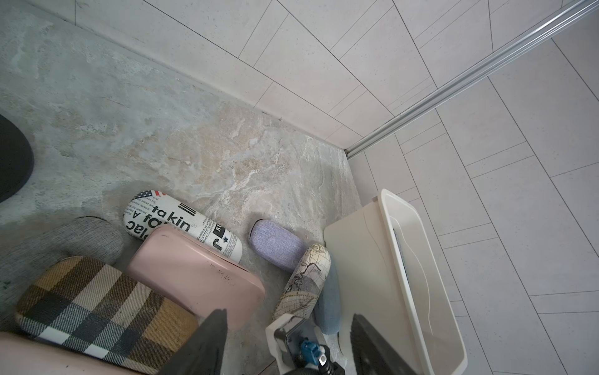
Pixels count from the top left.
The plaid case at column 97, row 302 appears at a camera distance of 179 mm.
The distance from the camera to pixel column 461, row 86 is 592 mm.
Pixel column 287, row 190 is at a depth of 483 mm.
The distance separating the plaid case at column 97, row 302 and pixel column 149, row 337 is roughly 58 mm.
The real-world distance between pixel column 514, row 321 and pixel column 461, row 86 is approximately 580 mm.
